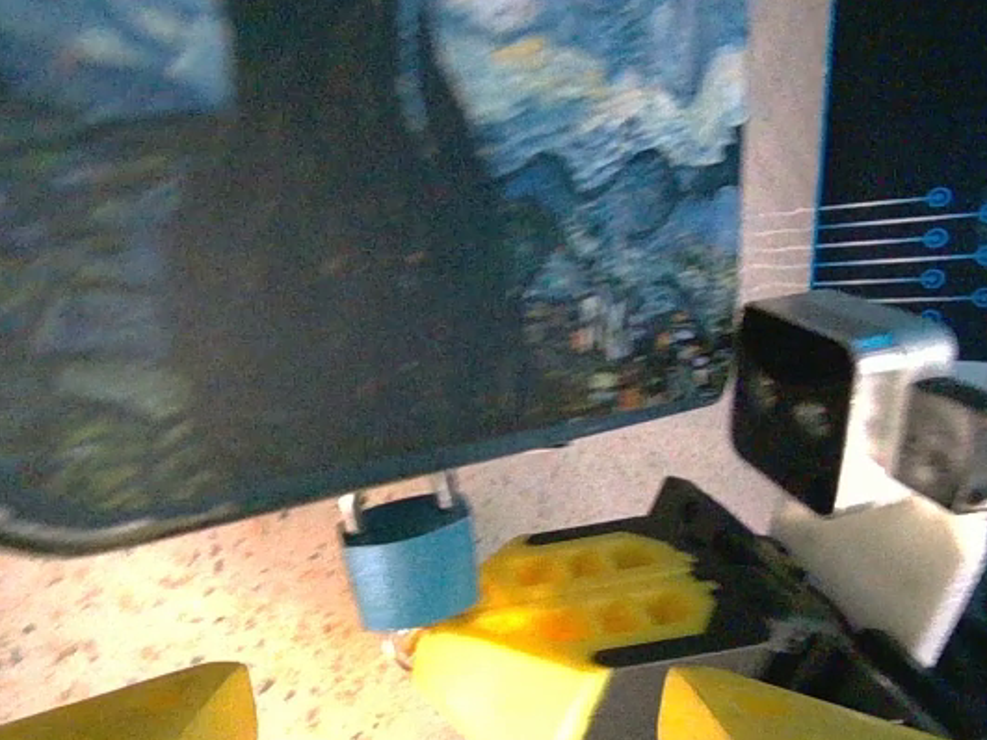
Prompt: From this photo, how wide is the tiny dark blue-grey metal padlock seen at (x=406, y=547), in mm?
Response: About 24 mm.

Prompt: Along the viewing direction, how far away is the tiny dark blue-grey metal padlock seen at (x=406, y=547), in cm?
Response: About 13.1 cm.

